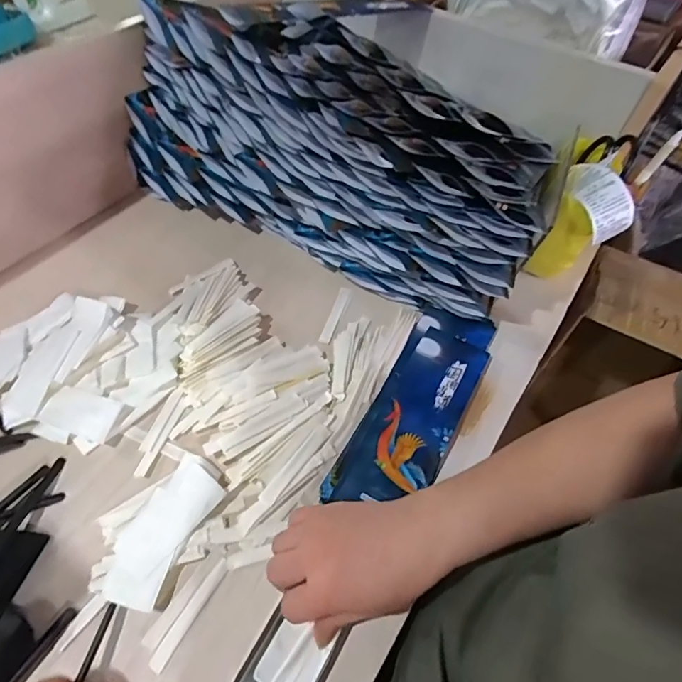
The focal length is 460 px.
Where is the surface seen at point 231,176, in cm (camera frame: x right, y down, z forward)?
(-14.3, -21.1, 58.8)

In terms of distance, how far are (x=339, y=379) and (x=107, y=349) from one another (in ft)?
0.839

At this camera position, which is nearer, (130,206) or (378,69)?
(378,69)

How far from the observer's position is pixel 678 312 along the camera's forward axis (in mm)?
847

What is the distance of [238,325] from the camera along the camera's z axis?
1.703 feet

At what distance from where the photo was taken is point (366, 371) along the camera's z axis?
502 millimetres

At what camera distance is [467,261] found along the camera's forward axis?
497 millimetres

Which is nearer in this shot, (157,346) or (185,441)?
(185,441)

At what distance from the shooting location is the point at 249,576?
1.283ft

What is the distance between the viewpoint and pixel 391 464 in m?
0.448

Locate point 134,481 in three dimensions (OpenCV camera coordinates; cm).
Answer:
(-19.7, 13.4, 42.8)

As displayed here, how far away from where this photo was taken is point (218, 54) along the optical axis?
509 millimetres

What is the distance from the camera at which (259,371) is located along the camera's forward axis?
0.497 meters

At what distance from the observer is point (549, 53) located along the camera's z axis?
1.936ft

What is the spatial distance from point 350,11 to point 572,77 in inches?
11.37

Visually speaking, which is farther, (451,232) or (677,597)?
(451,232)

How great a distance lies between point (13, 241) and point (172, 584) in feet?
1.587

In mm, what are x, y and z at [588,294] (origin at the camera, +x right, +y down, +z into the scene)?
(409, -77, 813)

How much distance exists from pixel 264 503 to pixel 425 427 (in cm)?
17.6

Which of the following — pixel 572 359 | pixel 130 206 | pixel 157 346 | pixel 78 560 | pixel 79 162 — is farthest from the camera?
pixel 572 359

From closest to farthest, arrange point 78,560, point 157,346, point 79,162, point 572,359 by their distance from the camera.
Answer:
point 78,560 < point 157,346 < point 79,162 < point 572,359

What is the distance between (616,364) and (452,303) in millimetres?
620

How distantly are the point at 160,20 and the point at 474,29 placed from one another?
1.279 feet
